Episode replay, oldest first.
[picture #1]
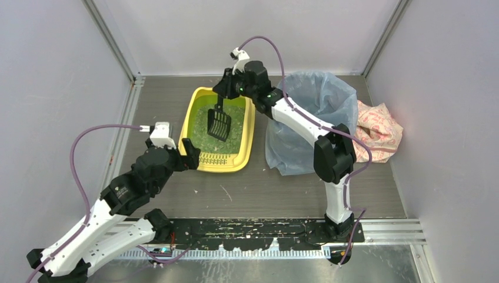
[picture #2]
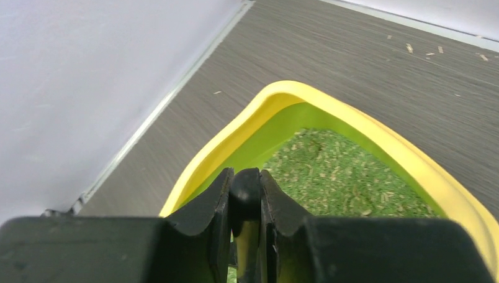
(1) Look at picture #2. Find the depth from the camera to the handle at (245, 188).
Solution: about 10.7 cm
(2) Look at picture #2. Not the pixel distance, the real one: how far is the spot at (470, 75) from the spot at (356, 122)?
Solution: about 22.4 cm
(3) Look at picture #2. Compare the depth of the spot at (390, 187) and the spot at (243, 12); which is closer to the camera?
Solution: the spot at (390, 187)
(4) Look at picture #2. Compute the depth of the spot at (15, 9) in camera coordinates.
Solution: about 41.3 cm
